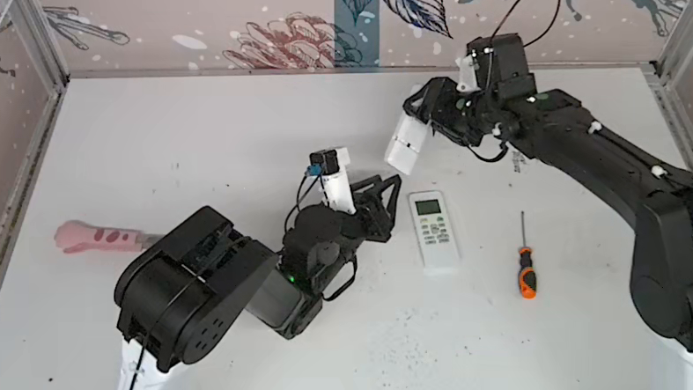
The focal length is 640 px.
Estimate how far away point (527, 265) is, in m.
0.960
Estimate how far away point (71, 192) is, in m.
1.067
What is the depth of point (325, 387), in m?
0.855
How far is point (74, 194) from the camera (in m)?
1.066
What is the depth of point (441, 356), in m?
0.882
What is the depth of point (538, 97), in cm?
74.0
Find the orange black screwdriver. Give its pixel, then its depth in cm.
(528, 280), 94.6 cm
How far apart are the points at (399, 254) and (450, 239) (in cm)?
8.3
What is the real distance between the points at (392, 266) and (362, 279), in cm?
5.0
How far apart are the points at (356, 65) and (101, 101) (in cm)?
50.4
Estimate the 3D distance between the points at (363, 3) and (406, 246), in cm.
45.6
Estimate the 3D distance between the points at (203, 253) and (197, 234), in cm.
3.1
